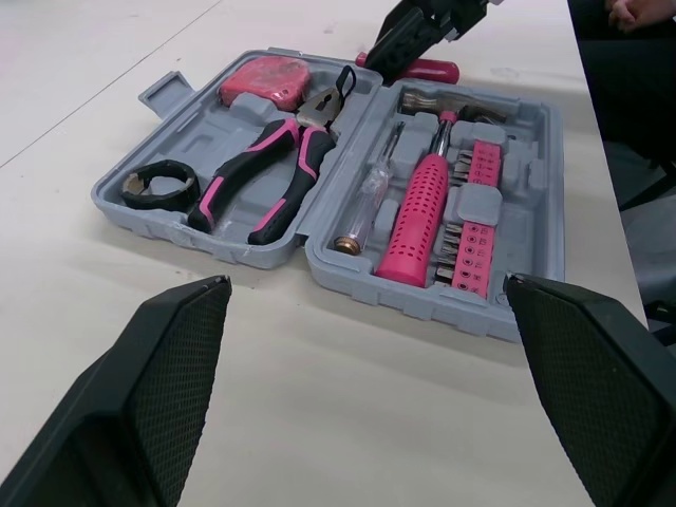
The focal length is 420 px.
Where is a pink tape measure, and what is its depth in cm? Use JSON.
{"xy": [264, 80], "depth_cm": 30.7}
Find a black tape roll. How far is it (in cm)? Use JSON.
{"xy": [158, 182], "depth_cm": 24.5}
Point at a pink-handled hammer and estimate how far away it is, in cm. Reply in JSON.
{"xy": [417, 211], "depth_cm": 22.0}
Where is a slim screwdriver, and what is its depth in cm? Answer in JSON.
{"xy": [371, 195], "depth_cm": 23.3}
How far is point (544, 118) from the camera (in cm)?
28.8
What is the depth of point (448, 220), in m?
0.224
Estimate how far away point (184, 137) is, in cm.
27.7
